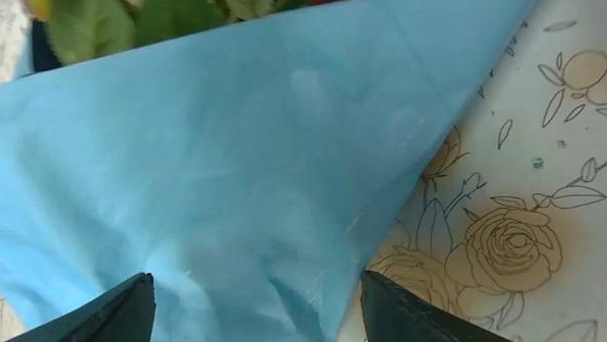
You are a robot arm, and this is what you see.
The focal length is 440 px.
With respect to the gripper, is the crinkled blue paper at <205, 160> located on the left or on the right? Looks like left.
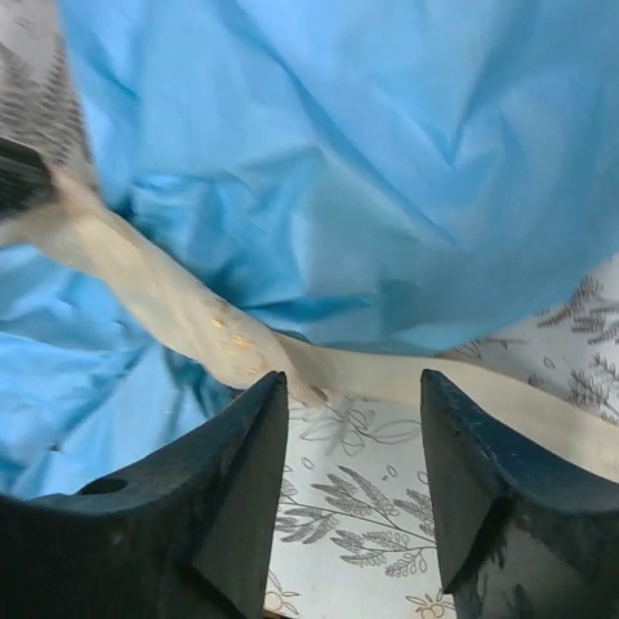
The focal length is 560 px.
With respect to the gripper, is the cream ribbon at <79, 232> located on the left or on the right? Looks like left.
